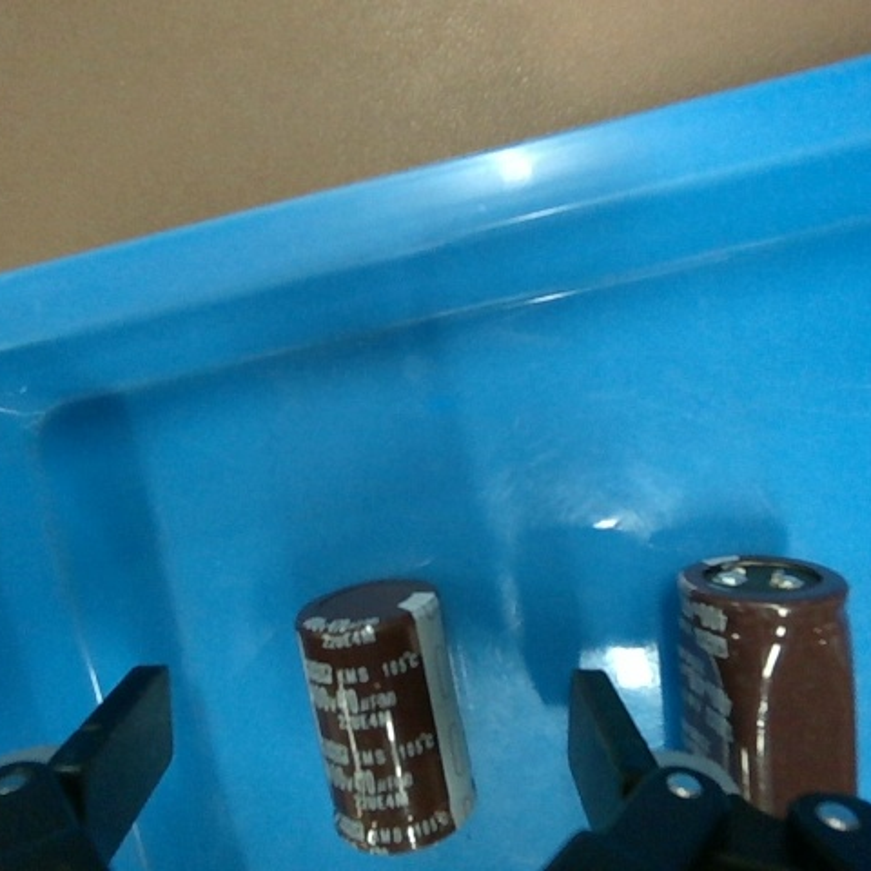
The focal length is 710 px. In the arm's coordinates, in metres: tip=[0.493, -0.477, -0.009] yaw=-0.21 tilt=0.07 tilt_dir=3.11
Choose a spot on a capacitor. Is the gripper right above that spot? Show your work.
Capacitor: at (381, 717)
Going straight down, the gripper lands at: (369, 709)
Error right in the image ≈ 0.007 m
Error up in the image ≈ 0.015 m
Image right, in the arm's axes = (cos(yaw), sin(yaw)) = (cos(-0.21), sin(-0.21)) = (0.978, -0.208)
Image up, in the arm's axes = (-sin(yaw), cos(yaw)) = (0.208, 0.978)
Move = error right · image right + error up · image up = 0.007 · (0.978, -0.208) + 0.015 · (0.208, 0.978) = (0.010, 0.013) m
Goal = tip + move = (0.493, -0.477) + (0.010, 0.013) = (0.503, -0.464) m
Distance to move = √(0.010² + 0.013²) = 0.016 m
Lined up (within 0.02 m)? 0.016 < 0.02, so yes
